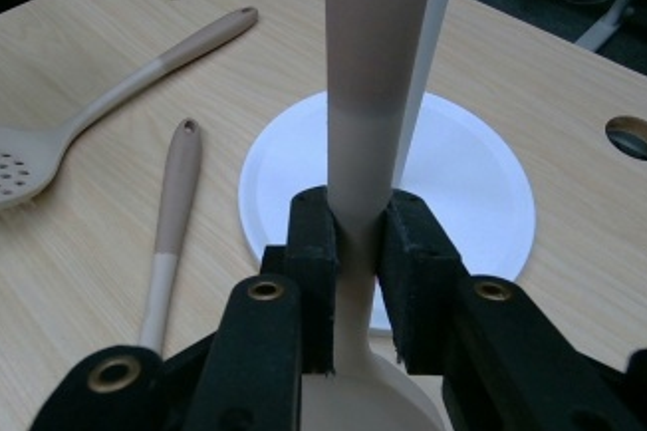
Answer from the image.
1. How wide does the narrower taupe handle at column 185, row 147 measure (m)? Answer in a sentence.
My estimate is 0.022 meters.
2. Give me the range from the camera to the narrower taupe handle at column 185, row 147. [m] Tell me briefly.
Around 0.320 meters.
